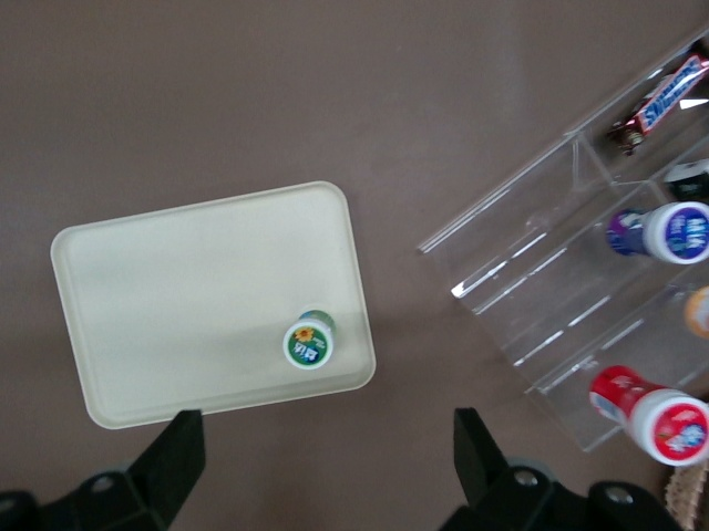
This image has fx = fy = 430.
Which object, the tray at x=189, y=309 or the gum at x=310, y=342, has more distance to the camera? The tray.
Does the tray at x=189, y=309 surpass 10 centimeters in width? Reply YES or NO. YES.
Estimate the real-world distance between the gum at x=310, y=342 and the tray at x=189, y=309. 20 centimeters.
